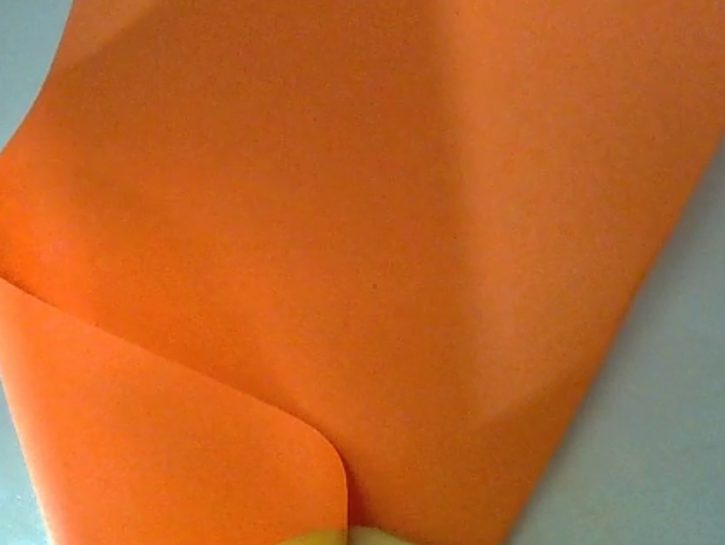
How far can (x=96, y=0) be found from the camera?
110 mm

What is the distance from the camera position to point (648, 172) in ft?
0.249

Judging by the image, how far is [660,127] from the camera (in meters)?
0.075

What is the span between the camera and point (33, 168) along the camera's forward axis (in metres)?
0.115

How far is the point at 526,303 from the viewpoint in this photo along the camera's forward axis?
8.2cm

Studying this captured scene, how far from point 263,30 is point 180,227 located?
31mm

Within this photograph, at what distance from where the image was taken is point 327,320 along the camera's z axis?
3.61 inches

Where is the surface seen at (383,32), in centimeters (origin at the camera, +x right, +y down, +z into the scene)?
(0.3, -3.0, 8.9)

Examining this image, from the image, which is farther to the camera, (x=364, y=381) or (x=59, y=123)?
(x=59, y=123)

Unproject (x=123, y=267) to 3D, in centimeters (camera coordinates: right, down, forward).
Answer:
(-3.8, -0.1, 10.7)

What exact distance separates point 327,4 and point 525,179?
0.035 metres

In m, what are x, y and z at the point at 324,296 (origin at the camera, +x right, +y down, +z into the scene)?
(-0.005, 0.003, 0.092)

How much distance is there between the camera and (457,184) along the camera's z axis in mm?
85

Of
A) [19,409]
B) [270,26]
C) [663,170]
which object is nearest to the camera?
[663,170]

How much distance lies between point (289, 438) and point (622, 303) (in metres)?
0.047

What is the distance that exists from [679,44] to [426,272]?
0.121 feet

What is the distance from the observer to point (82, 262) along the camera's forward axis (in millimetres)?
110

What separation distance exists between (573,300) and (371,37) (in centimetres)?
4.2

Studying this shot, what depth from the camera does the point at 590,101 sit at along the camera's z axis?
7.8 cm

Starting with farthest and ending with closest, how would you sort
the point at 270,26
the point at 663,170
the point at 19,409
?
the point at 19,409
the point at 270,26
the point at 663,170

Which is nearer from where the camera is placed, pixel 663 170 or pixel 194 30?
pixel 663 170
